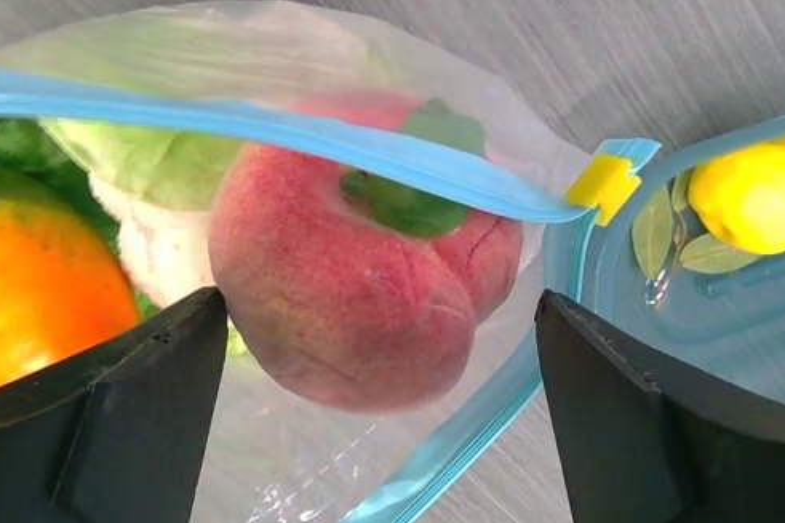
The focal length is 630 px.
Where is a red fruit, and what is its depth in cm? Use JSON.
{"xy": [360, 315], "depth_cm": 12.5}
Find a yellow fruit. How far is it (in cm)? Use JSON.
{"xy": [758, 195], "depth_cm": 37.2}
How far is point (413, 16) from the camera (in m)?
0.345
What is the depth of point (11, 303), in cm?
18.1
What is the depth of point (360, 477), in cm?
40.9
